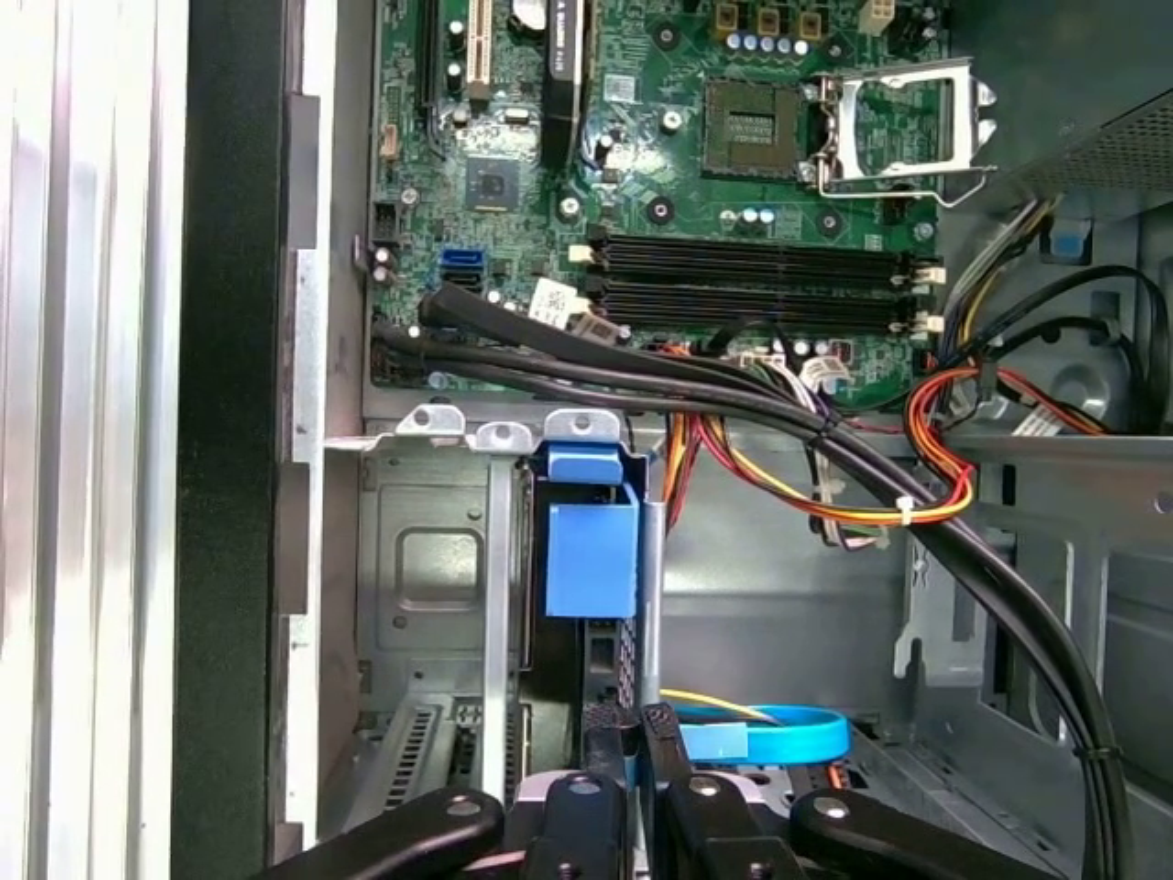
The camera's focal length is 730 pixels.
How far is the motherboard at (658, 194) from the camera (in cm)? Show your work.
Real size ≈ 24.2 cm
Opposite edges: (375, 182), (933, 206)
Size in the image = √((933 − 375)² + (206 − 182)²) = 559 px
Distance = focal length × real size ÷ size in the image = 730 × 24.2 ÷ 559 = 31.6 cm
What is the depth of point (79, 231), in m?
0.30
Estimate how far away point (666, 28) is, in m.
0.31
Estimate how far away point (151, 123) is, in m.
0.30
